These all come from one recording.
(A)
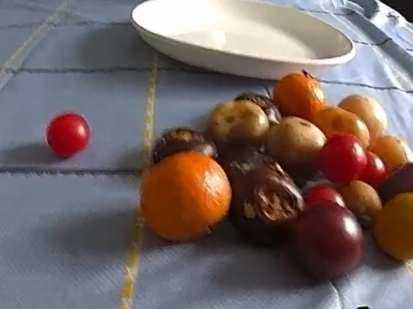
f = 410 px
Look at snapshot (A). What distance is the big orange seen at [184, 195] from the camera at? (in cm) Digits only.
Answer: 19.6
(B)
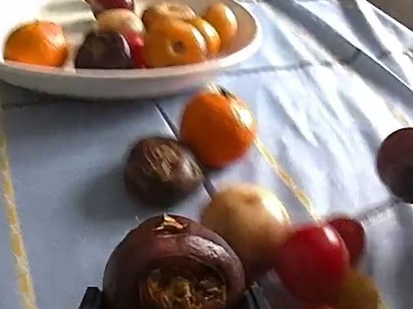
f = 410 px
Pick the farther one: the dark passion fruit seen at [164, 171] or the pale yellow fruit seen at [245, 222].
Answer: dark passion fruit
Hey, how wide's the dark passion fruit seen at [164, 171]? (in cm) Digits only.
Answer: 3.8
